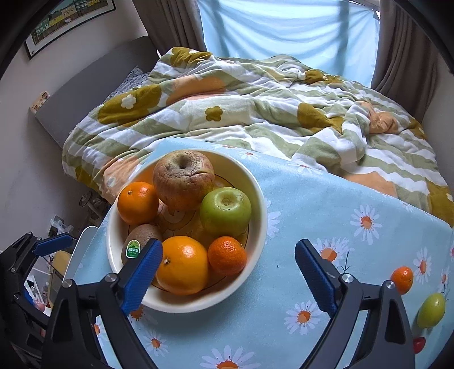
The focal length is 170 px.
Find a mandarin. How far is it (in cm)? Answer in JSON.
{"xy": [227, 255], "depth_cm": 13.8}
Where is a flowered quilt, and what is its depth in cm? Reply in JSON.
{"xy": [255, 113], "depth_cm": 55.6}
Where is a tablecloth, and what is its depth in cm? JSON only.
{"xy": [340, 227], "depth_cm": 17.6}
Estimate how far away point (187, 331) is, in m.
0.144
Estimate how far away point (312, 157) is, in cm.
36.0
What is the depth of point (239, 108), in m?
0.557
